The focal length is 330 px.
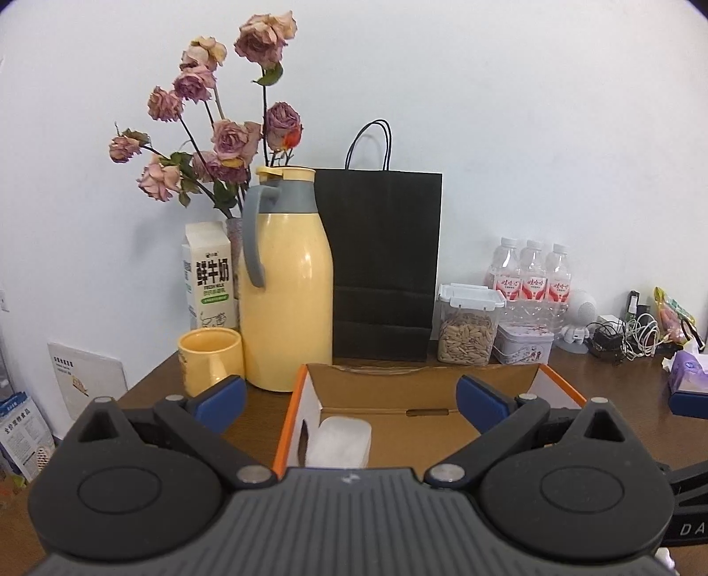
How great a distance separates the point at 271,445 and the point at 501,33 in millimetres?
876

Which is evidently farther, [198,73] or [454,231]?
[454,231]

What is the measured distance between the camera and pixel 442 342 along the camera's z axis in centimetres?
56.1

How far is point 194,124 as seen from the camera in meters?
0.610

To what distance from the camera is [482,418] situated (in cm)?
10.9

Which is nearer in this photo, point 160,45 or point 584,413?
point 584,413

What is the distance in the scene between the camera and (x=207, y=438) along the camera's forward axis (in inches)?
2.79

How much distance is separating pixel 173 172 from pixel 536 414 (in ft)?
1.750

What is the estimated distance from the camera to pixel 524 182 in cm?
59.1

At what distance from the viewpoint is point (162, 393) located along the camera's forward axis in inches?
16.39

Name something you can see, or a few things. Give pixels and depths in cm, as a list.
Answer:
- white translucent pack (339, 443): 24.1 cm
- seed jar (467, 326): 54.0 cm
- milk carton (208, 275): 50.8 cm
- yellow mug (210, 361): 38.7 cm
- black paper bag (383, 266): 55.0 cm
- yellow thermos (288, 301): 42.6 cm

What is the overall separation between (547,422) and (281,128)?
18.65 inches

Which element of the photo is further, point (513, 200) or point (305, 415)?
point (513, 200)

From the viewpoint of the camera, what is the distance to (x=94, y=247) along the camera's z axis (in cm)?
70.1

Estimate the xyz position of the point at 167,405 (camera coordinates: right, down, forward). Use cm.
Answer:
(-5.6, 3.3, 8.5)

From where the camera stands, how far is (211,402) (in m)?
0.104

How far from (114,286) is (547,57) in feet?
3.984

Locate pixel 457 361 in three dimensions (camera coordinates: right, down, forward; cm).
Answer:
(18.8, 11.5, 55.8)
